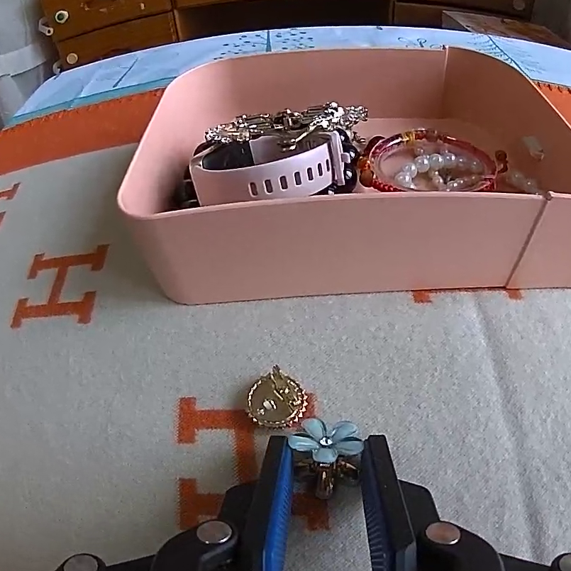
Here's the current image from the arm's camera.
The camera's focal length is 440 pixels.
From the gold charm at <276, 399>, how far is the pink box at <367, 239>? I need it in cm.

5.9 centimetres

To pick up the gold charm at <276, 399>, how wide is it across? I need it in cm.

1.8 centimetres

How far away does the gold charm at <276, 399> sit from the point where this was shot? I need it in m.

0.136 metres

